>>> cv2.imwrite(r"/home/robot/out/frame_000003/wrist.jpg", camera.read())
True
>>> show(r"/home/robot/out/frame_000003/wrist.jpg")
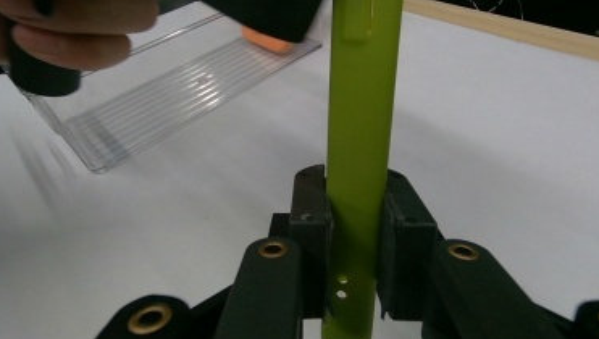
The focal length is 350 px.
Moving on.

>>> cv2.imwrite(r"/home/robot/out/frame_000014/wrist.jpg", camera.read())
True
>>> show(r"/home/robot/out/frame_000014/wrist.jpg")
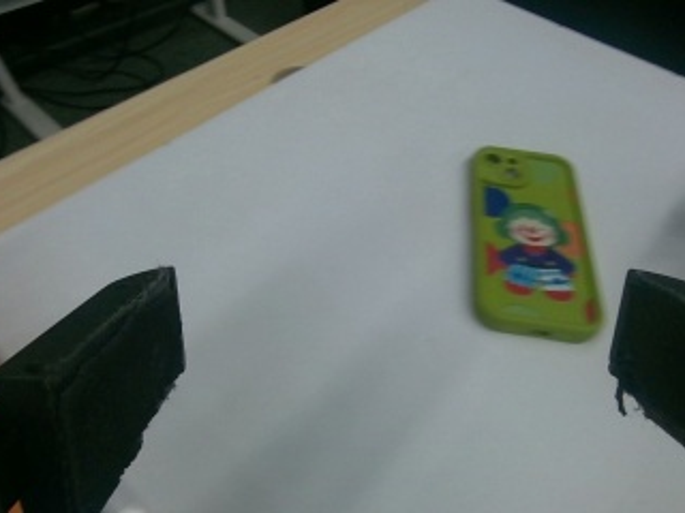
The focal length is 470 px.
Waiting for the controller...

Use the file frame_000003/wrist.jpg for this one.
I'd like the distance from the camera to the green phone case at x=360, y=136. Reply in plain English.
3.2 inches from the camera.
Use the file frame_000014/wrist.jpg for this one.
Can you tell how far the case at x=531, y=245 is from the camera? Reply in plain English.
The case at x=531, y=245 sits about 11.5 inches away.
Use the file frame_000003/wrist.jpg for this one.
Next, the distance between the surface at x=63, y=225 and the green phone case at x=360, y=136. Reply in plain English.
Roughly 9.4 inches.
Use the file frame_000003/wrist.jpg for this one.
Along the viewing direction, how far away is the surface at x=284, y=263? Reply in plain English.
I'd say 2.6 inches.
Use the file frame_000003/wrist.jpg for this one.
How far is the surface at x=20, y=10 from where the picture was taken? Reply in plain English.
5.5 inches or so.
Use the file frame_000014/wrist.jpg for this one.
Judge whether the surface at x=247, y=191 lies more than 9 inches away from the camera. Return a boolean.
True
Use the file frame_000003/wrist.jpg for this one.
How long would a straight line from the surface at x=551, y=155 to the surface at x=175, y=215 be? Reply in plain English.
My estimate is 10.0 inches.
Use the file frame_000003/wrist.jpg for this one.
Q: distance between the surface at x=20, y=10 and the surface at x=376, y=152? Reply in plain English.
6.0 inches or so.
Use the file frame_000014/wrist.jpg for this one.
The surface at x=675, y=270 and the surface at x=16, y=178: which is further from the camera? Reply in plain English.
The surface at x=16, y=178 is the more distant one.
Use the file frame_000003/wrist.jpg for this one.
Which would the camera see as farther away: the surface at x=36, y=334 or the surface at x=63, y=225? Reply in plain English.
The surface at x=63, y=225.
